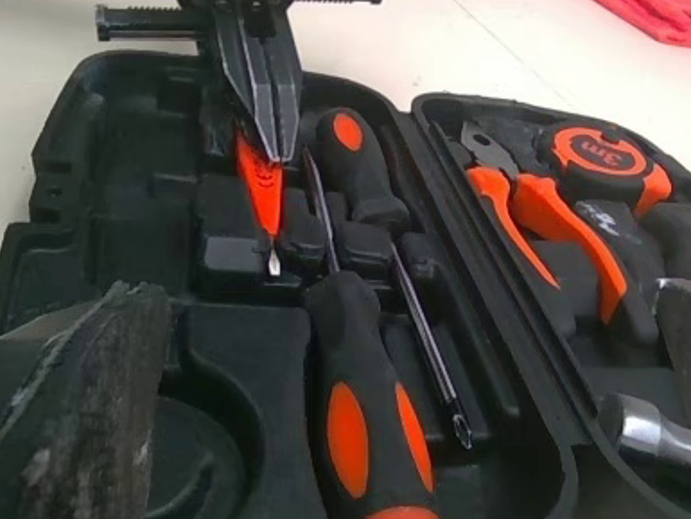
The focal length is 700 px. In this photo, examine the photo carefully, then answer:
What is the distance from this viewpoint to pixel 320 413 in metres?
0.200

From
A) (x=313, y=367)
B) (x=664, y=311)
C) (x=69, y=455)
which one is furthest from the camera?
(x=313, y=367)

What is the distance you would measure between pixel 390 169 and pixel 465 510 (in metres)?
0.163

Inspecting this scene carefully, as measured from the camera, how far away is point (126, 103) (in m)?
0.308

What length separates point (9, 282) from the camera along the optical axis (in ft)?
0.674

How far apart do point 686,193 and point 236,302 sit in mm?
255

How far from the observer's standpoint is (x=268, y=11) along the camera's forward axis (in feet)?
0.998

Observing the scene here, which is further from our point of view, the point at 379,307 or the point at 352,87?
the point at 352,87

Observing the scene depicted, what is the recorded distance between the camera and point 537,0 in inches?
29.45

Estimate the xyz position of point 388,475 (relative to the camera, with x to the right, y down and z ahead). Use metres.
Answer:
(0.011, 0.054, 0.183)

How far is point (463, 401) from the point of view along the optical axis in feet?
0.737

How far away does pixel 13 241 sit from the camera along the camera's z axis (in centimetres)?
21.3

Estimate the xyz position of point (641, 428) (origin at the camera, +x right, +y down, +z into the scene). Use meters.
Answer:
(0.094, 0.054, 0.226)

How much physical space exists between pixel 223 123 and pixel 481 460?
0.556 feet

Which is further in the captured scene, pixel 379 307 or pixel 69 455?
pixel 379 307

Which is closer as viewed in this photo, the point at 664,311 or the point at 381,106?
the point at 664,311

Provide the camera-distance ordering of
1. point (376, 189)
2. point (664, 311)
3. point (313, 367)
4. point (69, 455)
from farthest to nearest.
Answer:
point (376, 189) > point (313, 367) > point (664, 311) > point (69, 455)

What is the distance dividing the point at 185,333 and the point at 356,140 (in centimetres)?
13.5

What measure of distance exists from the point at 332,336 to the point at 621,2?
2.351ft

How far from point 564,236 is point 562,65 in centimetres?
33.0

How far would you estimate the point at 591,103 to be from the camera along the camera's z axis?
536mm

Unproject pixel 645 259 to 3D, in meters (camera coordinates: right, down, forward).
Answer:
(0.131, 0.000, 0.306)

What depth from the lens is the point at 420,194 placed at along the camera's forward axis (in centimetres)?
30.3
